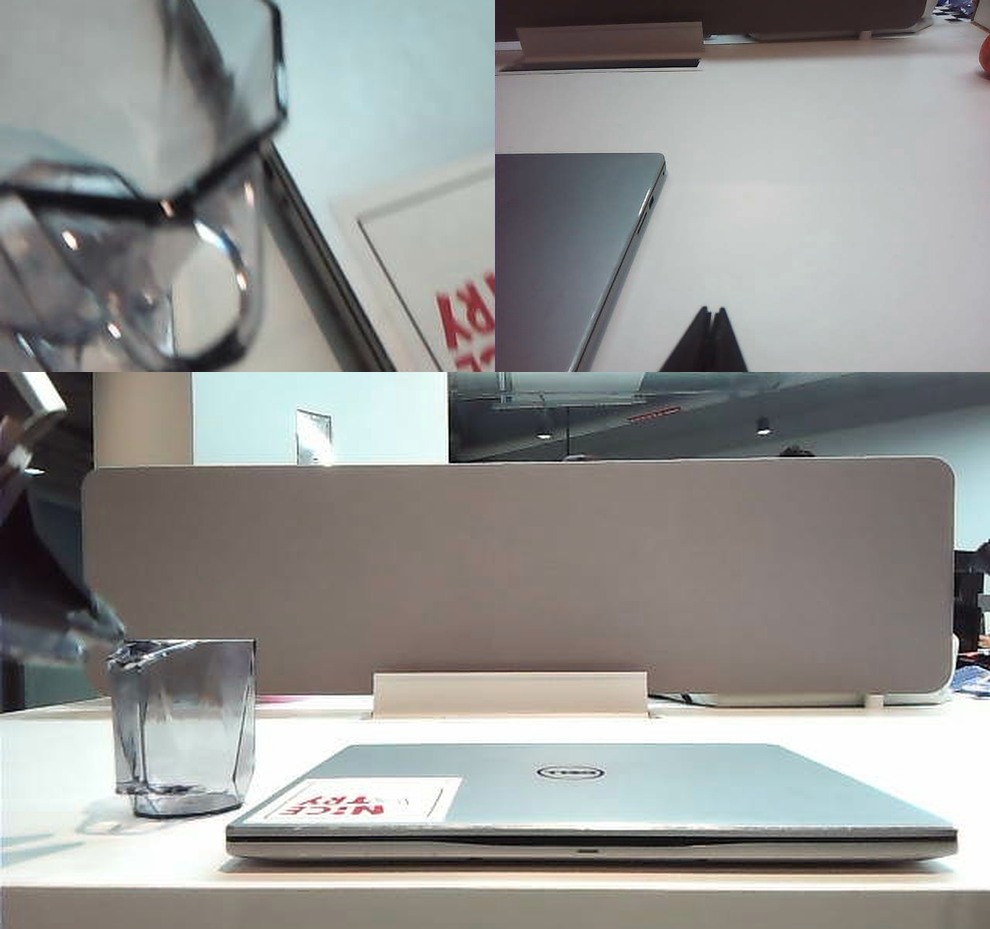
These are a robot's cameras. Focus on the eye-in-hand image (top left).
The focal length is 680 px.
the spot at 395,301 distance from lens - 21.5 centimeters
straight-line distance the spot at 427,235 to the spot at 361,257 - 2.8 centimeters
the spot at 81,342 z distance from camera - 19.9 centimeters
